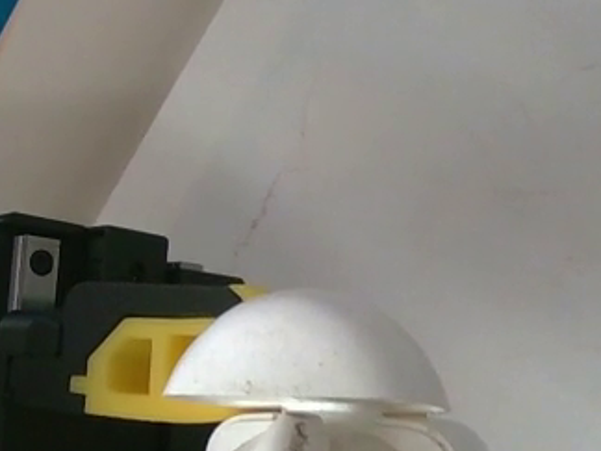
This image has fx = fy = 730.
### What distance separates the spot at pixel <399, 108> from the spot at pixel <509, 344> (inches)? Roughly is fine.
7 inches

### Range to the spot at pixel <203, 405> (inches)? Roughly is fine.
5 inches

### Report the point-to-point distance between the spot at pixel <28, 149> and the spot at pixel <203, 405>. Measure in inches. Roughly is fine.
24 inches

### Measure how far the spot at pixel <260, 88> and the spot at pixel <54, 331> are from each other. Measure in inches. Roughly is fine.
18 inches

### Depth ordering question: the spot at pixel <54, 331> in front of the spot at pixel <509, 344> relative to the camera? Answer yes or no.
yes

### If I'm looking through this camera, how far away is the spot at pixel <260, 88> (inches)? Roughly is fine.
23 inches

